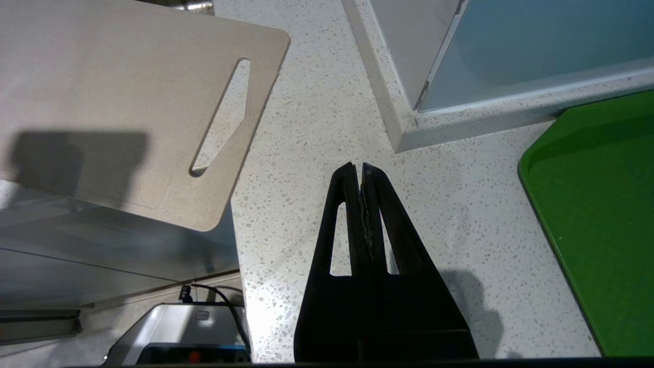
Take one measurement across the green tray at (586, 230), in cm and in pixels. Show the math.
Physical size: about 18.6 cm
Edge pixels: (586, 105), (586, 317)
Size in the image = 317 - 105 = 212 px
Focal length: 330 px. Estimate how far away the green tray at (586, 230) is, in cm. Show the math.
Depth = focal length * physical size / size in the image = 330 * 18.6 / 212 = 29.0 cm
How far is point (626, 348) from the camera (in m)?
0.257
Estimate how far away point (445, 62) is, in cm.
22.1
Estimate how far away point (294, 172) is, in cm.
31.0
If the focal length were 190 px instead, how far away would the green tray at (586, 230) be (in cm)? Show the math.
Depth = focal length * physical size / size in the image = 190 * 18.6 / 212 = 16.7 cm
